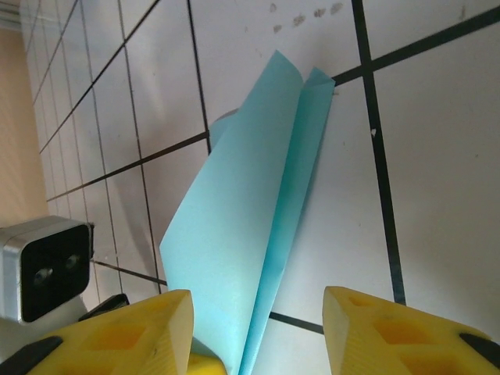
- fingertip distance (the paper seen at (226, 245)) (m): 0.04
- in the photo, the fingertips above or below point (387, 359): above
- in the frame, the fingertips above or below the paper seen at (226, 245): below
